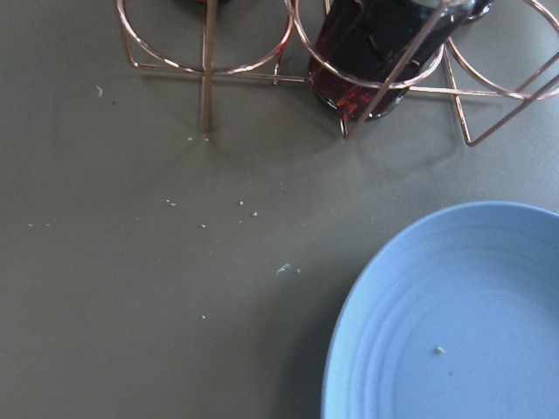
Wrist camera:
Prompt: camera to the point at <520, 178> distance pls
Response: 281 millimeters

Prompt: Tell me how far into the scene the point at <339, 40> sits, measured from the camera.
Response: 211 millimeters

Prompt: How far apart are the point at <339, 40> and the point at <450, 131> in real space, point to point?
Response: 118 millimeters

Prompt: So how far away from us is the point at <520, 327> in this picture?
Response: 240 millimeters

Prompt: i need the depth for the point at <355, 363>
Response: 203 millimeters

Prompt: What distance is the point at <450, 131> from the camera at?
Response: 282 millimeters

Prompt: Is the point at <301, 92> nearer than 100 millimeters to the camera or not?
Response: no

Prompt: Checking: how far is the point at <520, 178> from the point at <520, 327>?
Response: 103 millimeters

